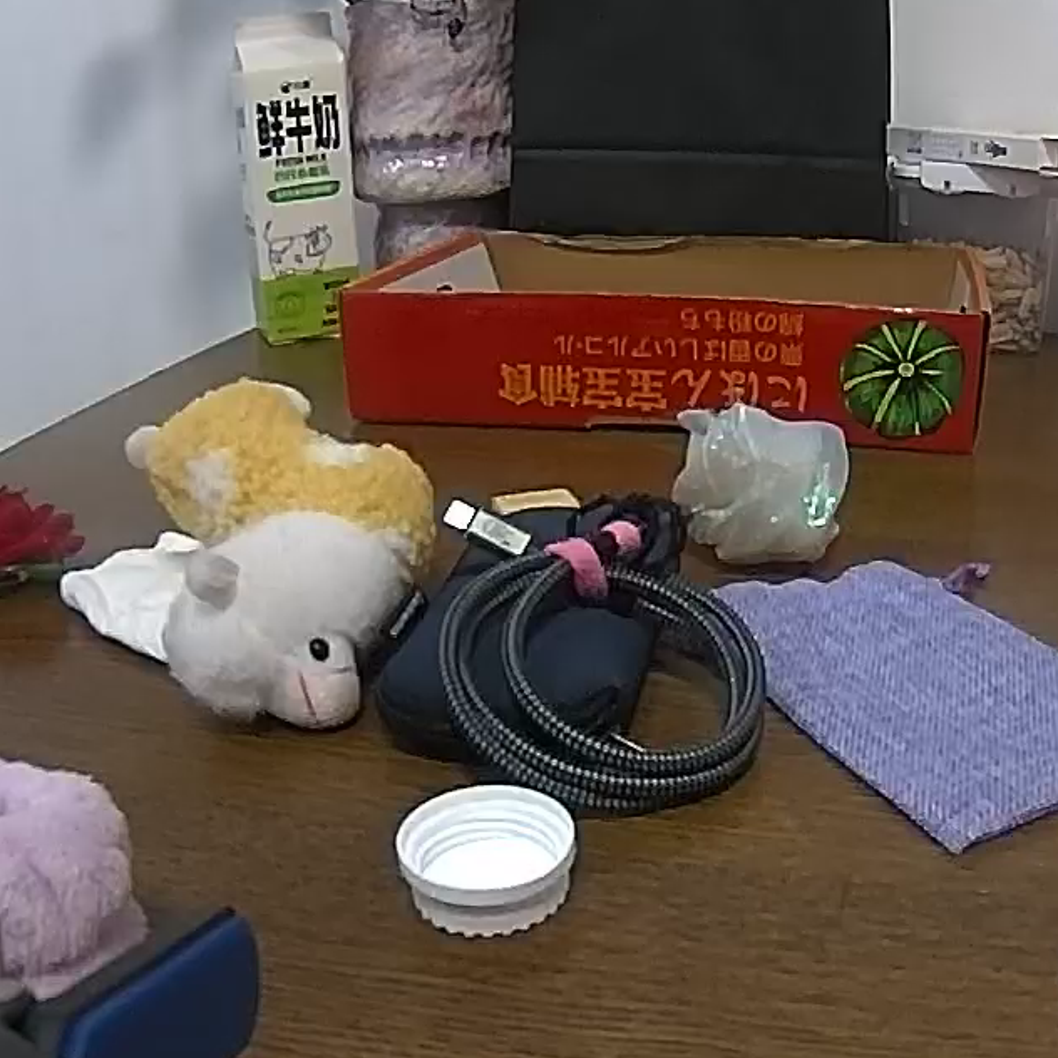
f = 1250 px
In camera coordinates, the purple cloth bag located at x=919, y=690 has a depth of 37.0 centimeters.
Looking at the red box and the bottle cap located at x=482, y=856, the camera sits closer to the bottle cap.
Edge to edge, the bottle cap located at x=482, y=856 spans 4.0 centimeters.
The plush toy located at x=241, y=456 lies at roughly 39.0 centimeters from the camera.
